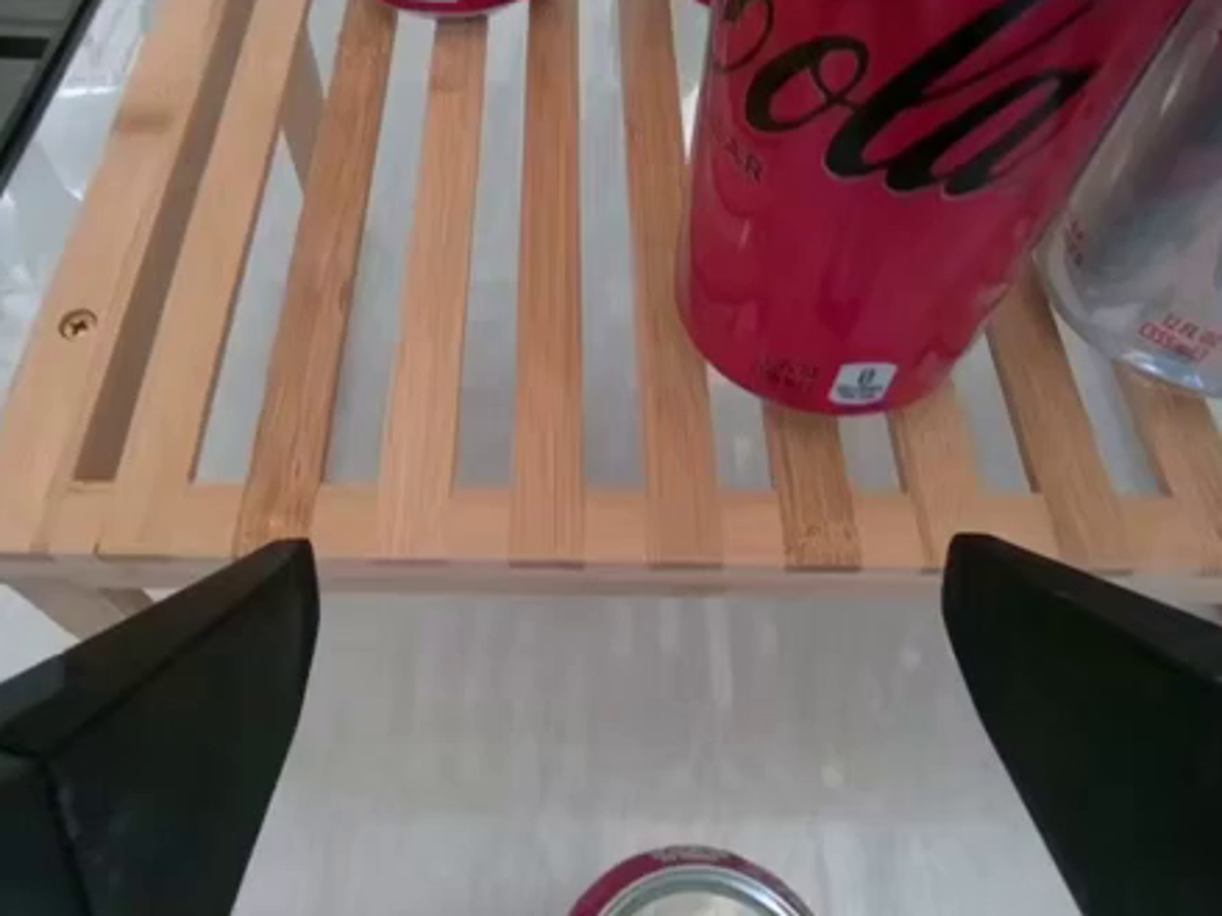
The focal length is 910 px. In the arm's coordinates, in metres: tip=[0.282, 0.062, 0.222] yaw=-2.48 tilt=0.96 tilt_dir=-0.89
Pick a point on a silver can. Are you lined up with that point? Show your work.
Silver can: pixel (686, 892)
Where the gripper would land if lowered straight down: (602, 880)
Gap right in the picture ≈ 0.014 m
Gap up in the picture ≈ -0.019 m
Picture right, in the arm's axes = (cos(yaw), sin(yaw)) = (cos(-2.48), sin(-2.48)) = (-0.789, -0.614)
Picture up, in the arm's axes = (-sin(yaw), cos(yaw)) = (0.614, -0.789)
Move = gap right × picture right + gap up × picture up = 0.014 × (-0.789, -0.614) + (-0.019) × (0.614, -0.789) = (-0.023, 0.006) m
Target = tip + move = (0.282, 0.062) + (-0.023, 0.006) = (0.259, 0.068) m
Distance to move = √((-0.023)² + 0.006²) = 0.024 m
Lined up (within 0.02 m)? 0.024 ≥ 0.02, so no
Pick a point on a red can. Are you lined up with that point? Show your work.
Red can: pixel (922, 62)
Where the gripper would land if lowered straight down: (602, 880)
Gap right in the picture ≈ 0.037 m
Gap up in the picture ≈ 0.060 m
Picture right, in the arm's axes = (cos(yaw), sin(yaw)) = (cos(-2.48), sin(-2.48)) = (-0.789, -0.614)
Picture up, in the arm's axes = (-sin(yaw), cos(yaw)) = (0.614, -0.789)
Move = gap right × picture right + gap up × picture up = 0.037 × (-0.789, -0.614) + 0.060 × (0.614, -0.789) = (0.008, -0.070) m
Target = tip + move = (0.282, 0.062) + (0.008, -0.070) = (0.290, -0.008) m
Distance to move = √(0.008² + (-0.070)²) = 0.070 m
Lined up (within 0.02 m)? 0.070 ≥ 0.02, so no
